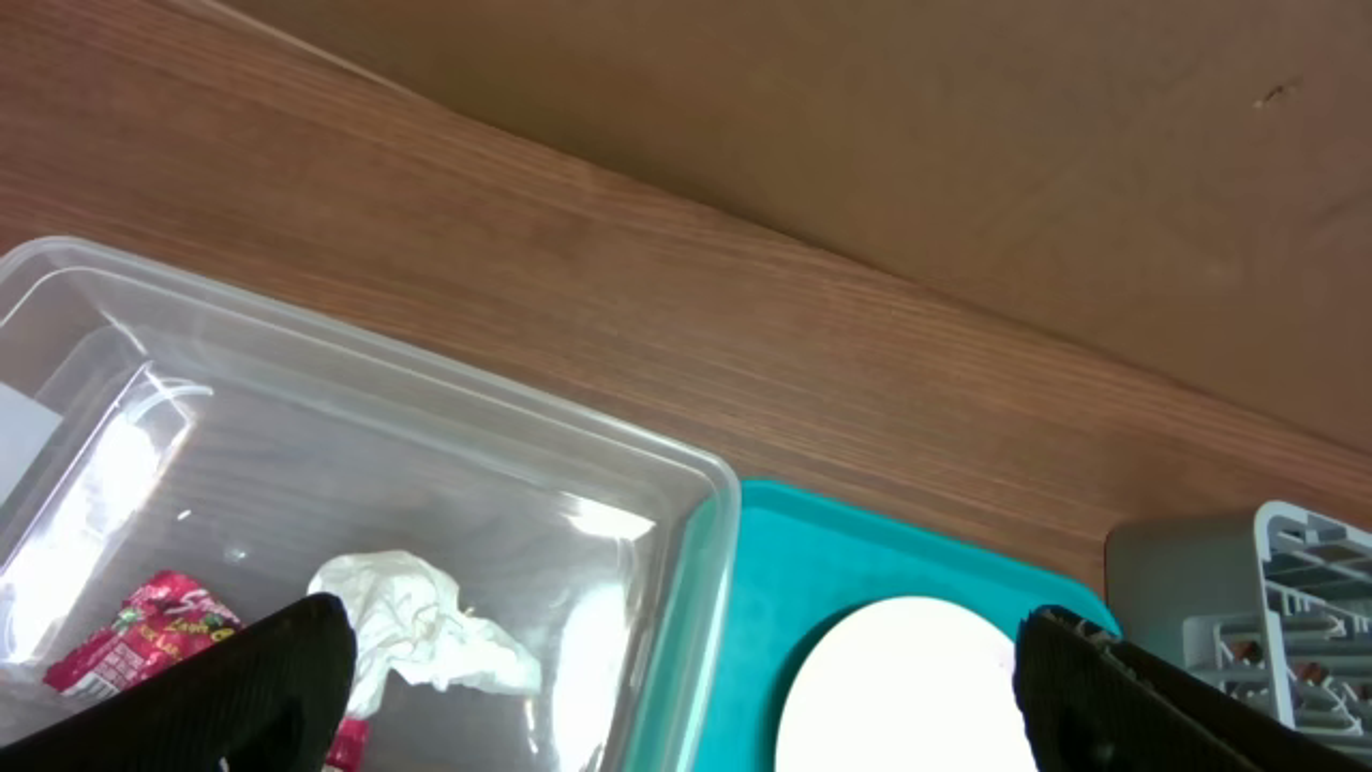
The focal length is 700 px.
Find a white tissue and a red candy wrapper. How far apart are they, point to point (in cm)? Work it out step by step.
White tissue: at (421, 640), depth ≈ 31.3 cm
Red candy wrapper: at (174, 620), depth ≈ 30.4 cm
Gap across the image ≈ 10.7 cm
Depth gap = 31.3 - 30.4 = 0.9 cm
Distance = sqrt(gap across the image^2 + depth gap^2) = sqrt(10.7^2 + 0.9^2) = 10.7 cm
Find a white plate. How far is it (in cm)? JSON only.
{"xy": [903, 693], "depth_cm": 41.1}
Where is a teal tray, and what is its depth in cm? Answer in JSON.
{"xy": [826, 558], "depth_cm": 43.0}
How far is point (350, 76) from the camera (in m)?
0.470
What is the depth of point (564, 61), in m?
0.425
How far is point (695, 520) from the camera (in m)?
0.372
